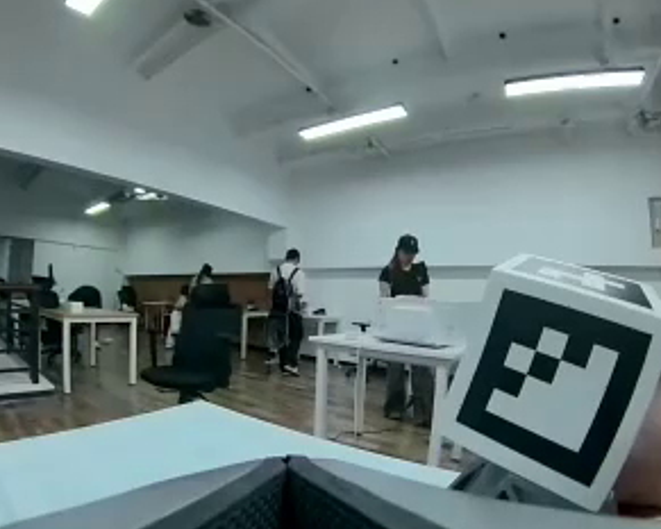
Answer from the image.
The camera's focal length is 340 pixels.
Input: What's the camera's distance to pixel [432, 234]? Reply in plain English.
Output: In camera coordinates, pixel [432, 234] has a depth of 4189 millimetres.
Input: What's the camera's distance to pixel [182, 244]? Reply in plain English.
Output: In camera coordinates, pixel [182, 244] has a depth of 5364 millimetres.
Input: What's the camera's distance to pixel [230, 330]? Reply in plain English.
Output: In camera coordinates, pixel [230, 330] has a depth of 2358 millimetres.
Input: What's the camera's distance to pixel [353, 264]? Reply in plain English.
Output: In camera coordinates, pixel [353, 264] has a depth of 4620 millimetres.
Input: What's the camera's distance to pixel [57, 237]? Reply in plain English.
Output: In camera coordinates, pixel [57, 237] has a depth of 4131 millimetres.
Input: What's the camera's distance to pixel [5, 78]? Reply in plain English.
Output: In camera coordinates, pixel [5, 78] has a depth of 1915 millimetres.
